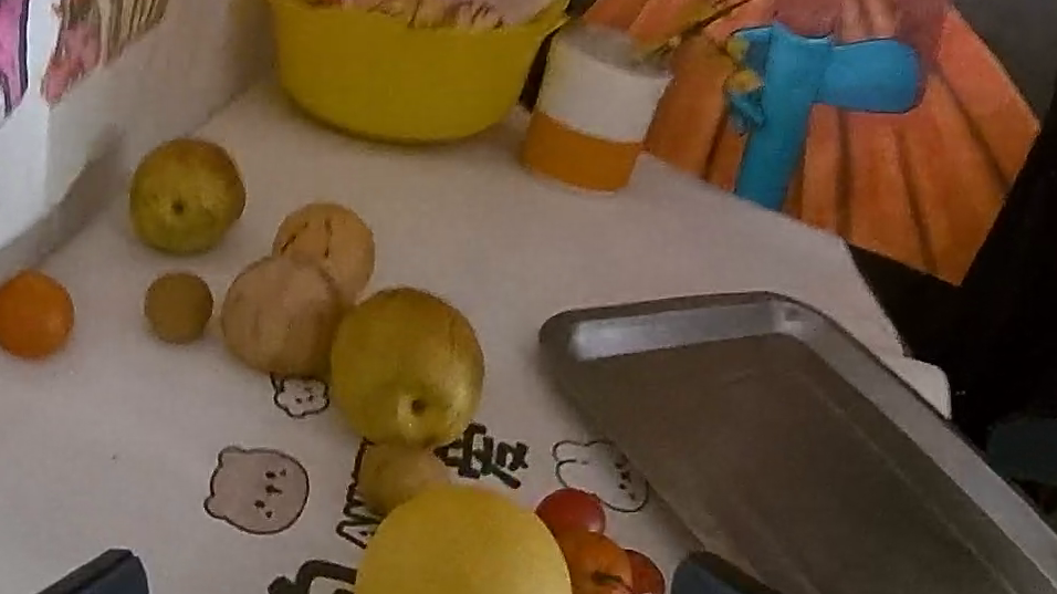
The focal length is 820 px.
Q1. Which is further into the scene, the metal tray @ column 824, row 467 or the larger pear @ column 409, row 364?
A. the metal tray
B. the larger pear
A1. A

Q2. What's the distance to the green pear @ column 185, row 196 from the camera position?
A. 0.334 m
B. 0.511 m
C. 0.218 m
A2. A

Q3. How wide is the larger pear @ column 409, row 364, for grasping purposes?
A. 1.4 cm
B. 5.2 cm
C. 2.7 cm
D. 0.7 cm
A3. B

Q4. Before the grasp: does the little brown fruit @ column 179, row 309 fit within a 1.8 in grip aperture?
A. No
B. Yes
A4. B

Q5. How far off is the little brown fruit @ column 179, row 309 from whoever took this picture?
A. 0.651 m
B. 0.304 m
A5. B

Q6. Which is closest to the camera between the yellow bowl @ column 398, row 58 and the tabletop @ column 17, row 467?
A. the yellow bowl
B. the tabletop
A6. B

